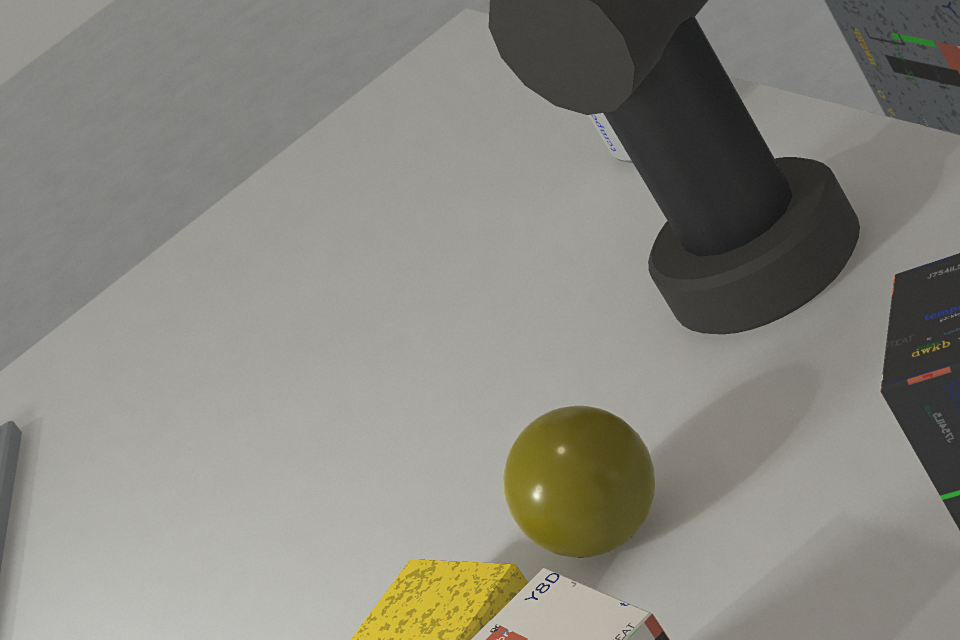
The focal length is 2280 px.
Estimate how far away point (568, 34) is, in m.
1.02
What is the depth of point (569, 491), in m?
0.97
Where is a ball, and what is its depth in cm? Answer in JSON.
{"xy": [579, 481], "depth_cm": 96.8}
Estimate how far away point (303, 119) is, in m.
4.08
